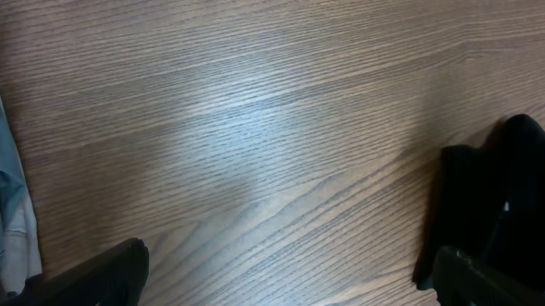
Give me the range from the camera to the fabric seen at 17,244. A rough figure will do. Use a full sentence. The image puts the fabric seen at 17,244 at a depth of 20cm.
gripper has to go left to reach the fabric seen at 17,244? Yes.
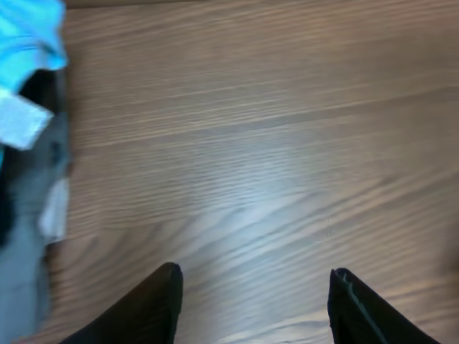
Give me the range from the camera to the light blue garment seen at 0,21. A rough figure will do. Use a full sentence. The image puts the light blue garment seen at 0,21 at a depth of 19cm.
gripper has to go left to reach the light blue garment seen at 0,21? Yes.
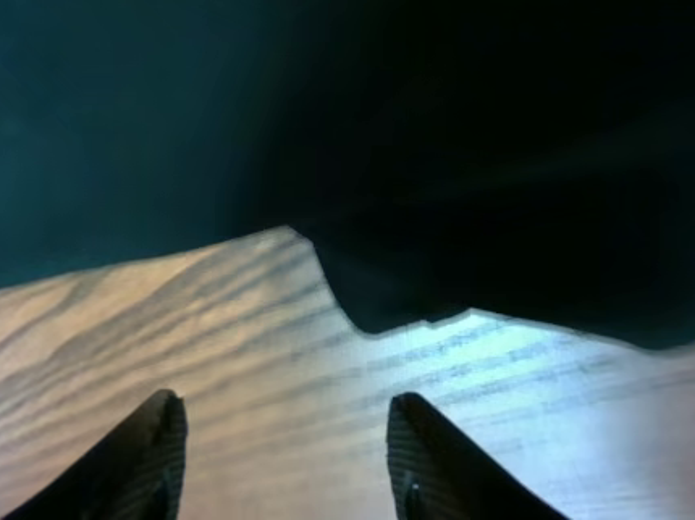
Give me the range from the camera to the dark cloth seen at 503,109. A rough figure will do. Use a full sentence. The image puts the dark cloth seen at 503,109 at a depth of 10cm.
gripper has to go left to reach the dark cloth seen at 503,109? No.
